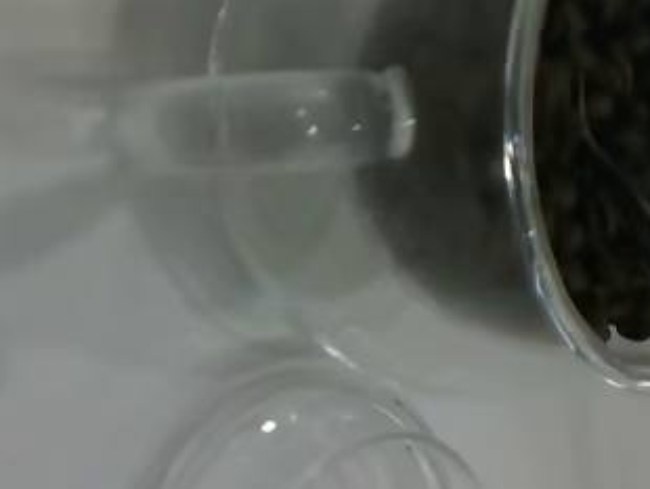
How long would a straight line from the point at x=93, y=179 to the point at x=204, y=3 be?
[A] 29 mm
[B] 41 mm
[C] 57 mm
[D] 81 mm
[B]
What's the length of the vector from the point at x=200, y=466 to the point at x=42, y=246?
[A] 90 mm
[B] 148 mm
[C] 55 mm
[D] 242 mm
[C]
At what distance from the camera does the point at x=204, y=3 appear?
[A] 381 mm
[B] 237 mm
[B]
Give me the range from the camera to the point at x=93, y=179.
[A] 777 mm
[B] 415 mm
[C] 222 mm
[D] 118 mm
[C]
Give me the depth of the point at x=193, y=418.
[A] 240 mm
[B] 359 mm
[A]
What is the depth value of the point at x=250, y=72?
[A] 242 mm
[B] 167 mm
[A]
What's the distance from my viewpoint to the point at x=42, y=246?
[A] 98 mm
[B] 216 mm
[B]
